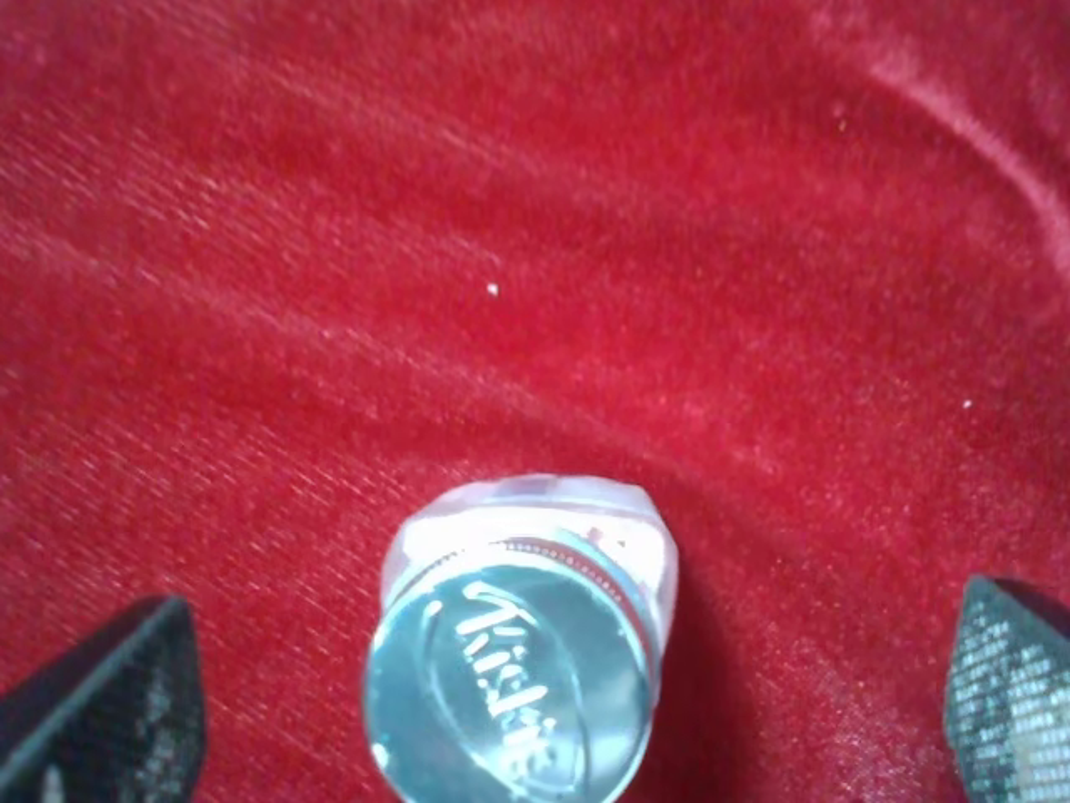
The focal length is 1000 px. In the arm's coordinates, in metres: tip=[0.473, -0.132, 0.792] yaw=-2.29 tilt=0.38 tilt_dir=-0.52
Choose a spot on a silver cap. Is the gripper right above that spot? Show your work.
Silver cap: at (510, 678)
Spot straight below the gripper: (570, 665)
Gap right in the picture ≈ -0.005 m
Gap up in the picture ≈ 0.003 m
Picture right, in the arm's axes = (cos(yaw), sin(yaw)) = (cos(-2.29), sin(-2.29)) = (-0.659, -0.752)
Picture up, in the arm's axes = (-sin(yaw), cos(yaw)) = (0.752, -0.659)
Move = gap right × picture right + gap up × picture up = -0.005 × (-0.659, -0.752) + 0.003 × (0.752, -0.659) = (0.006, 0.002) m
Target = tip + move = (0.473, -0.132) + (0.006, 0.002) = (0.479, -0.130) m
Distance to move = √(0.006² + 0.002²) = 0.006 m
Lined up (within 0.02 m)? 0.006 < 0.02, so yes
